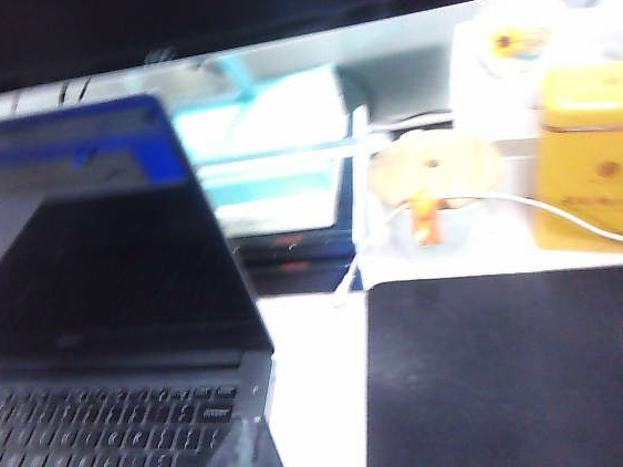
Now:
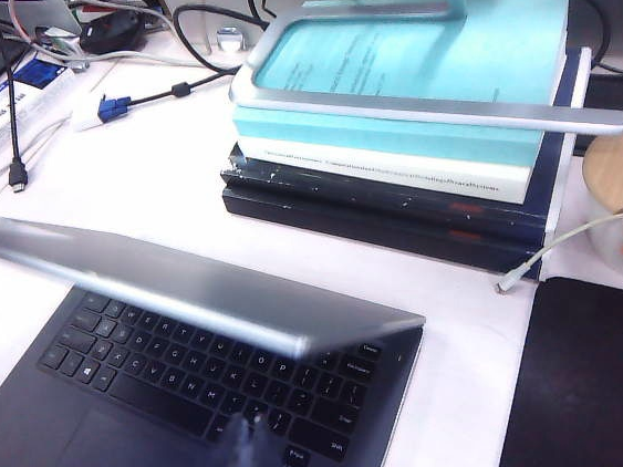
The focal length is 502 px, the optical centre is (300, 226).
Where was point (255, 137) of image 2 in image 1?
hidden
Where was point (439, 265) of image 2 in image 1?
[281, 301]
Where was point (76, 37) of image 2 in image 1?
out of view
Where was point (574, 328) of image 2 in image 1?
[402, 318]
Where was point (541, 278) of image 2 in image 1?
[366, 287]
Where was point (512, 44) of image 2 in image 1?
[295, 107]
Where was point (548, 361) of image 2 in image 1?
[387, 352]
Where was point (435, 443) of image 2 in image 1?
[304, 460]
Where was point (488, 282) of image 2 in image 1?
[324, 302]
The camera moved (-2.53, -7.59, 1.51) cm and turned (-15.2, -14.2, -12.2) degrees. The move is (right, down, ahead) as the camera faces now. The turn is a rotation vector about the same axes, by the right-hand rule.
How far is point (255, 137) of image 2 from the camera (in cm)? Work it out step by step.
Match in image 1: hidden, so can't triangulate
Depth by eye: about 45.6 cm
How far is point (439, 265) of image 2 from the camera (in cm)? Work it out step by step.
Match in image 1: (281, 301)
Lens distortion: small
With the camera's turn undone = (281, 301) rotated by (15.2, 14.2, 12.2) degrees = (405, 175)
Parallax in y = 175 - 265 = -90 px
Pixels from centre = 175 - 226 = -51 px
Depth = (focal length * move down - pixels from centre * move ahead) / parallax = (502 * (-7.59) - (-51) * 1.51) / (-90) = (-3810.18 - (-77.01)) / (-90) = -3733.17 / (-90) = 41.5 cm
